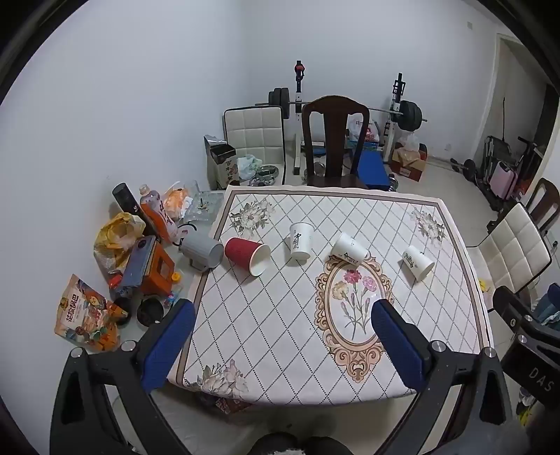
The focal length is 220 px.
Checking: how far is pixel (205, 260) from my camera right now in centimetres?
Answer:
54.5
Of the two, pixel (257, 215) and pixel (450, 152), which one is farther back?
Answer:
pixel (450, 152)
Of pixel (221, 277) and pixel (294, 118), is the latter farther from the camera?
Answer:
Yes
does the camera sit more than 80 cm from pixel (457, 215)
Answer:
Yes
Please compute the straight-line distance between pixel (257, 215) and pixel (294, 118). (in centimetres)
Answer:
180.9
